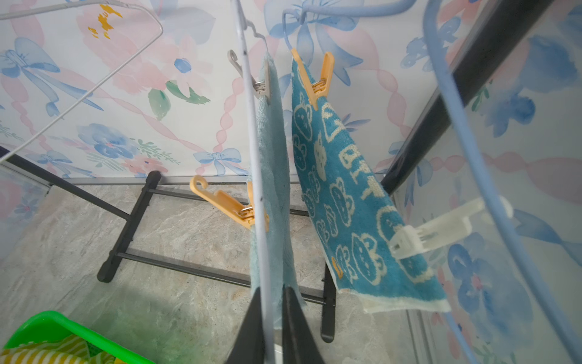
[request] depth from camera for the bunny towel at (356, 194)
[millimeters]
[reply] 181 millimeters
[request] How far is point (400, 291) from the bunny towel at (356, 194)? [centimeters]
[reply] 7.6 centimeters
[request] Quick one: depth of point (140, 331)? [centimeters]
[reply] 47.5 centimeters
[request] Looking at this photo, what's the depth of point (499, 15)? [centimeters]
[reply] 8.9 centimeters
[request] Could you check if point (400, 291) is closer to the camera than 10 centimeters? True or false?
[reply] False
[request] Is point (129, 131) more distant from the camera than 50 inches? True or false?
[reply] False
